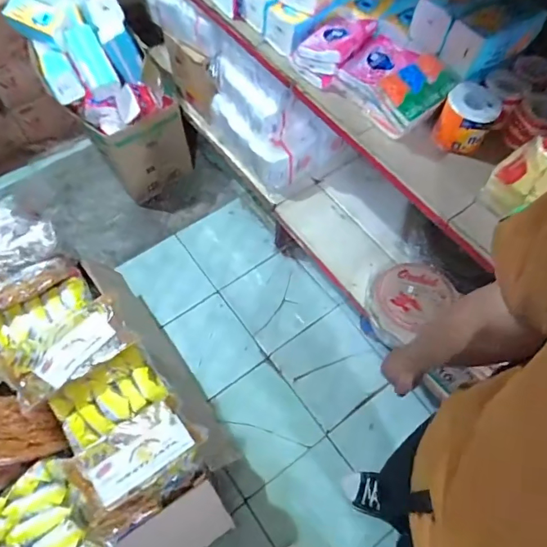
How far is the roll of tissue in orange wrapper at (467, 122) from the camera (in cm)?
86.2
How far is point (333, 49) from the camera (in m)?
0.918
